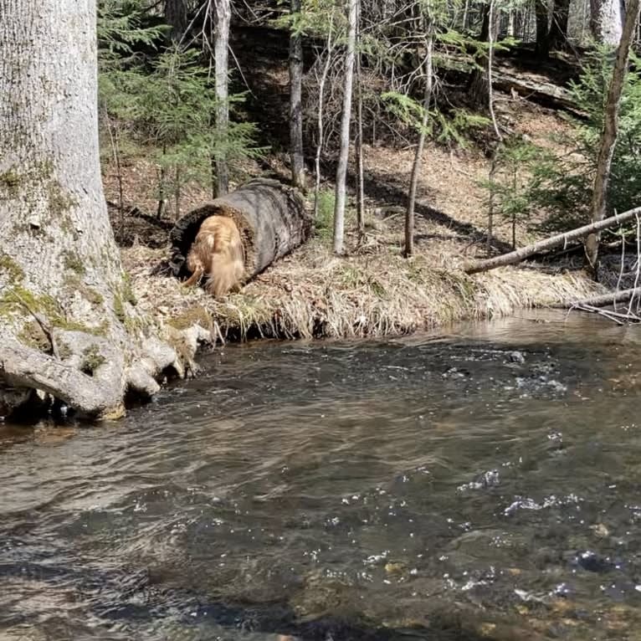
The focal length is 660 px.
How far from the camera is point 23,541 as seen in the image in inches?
130

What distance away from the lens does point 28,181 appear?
579 centimetres

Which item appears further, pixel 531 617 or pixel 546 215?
pixel 546 215

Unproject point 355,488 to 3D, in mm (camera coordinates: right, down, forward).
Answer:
(204, 984, 3879)

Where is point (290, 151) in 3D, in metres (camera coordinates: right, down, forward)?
(-0.71, -4.06, 15.86)

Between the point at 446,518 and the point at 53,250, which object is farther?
the point at 53,250

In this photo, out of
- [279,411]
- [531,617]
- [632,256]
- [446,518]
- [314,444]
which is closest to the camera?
[531,617]

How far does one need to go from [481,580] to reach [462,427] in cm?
203

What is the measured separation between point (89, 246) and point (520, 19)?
34.7m

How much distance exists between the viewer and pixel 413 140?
62.1 ft

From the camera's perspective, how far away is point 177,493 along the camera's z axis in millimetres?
3859

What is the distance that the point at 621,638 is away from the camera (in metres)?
2.54

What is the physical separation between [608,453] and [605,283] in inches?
297

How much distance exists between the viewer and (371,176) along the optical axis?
16938 millimetres

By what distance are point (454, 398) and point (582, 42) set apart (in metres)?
21.5

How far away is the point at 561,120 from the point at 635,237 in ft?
27.0

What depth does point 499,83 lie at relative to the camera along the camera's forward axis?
19.7 m

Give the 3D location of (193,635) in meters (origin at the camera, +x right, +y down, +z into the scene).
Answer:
(-0.50, 1.24, 2.60)

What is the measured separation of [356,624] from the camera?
2.66m

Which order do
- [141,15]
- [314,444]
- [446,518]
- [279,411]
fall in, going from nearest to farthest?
[446,518], [314,444], [279,411], [141,15]

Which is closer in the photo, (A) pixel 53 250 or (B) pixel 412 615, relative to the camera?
(B) pixel 412 615

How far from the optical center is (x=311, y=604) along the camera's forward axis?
2793 mm

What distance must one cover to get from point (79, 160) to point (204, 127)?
5.45 m
